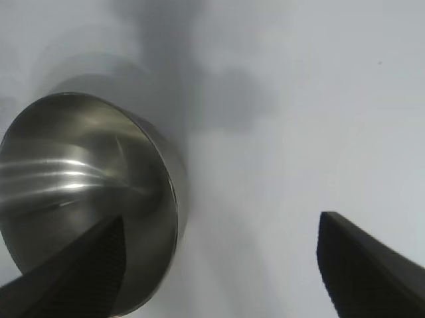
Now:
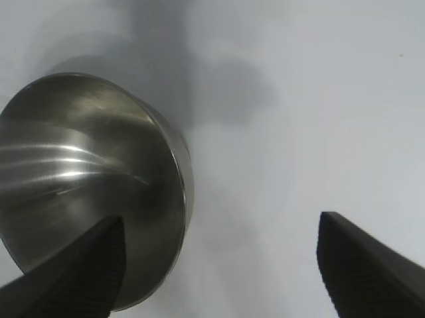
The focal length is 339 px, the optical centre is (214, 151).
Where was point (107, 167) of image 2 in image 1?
[106, 179]
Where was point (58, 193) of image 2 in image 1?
[60, 205]
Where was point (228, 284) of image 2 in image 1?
[223, 289]
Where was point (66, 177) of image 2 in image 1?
[67, 190]
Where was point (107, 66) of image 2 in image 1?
[106, 84]
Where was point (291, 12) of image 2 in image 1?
[274, 31]
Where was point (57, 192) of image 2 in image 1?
[59, 203]
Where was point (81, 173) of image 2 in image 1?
[82, 185]
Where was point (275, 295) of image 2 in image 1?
[268, 298]
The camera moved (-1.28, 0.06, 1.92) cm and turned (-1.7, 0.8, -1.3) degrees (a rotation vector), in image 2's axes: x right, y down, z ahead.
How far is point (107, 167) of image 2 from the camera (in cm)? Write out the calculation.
In image 1: (106, 179)
Lens distortion: small
Corrected for the turn = (106, 179) rotated by (1.7, -0.8, 1.3) degrees = (100, 166)
Disparity in x = 100 - 107 = -7 px, too small to triangulate
Estimated depth ≈ 36.2 cm
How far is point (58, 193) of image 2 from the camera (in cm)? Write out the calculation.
In image 1: (60, 205)
Lens distortion: small
Corrected for the turn = (60, 205) rotated by (1.7, -0.8, 1.3) degrees = (54, 191)
Disparity in x = 54 - 58 = -4 px, too small to triangulate
Estimated depth ≈ 35.2 cm
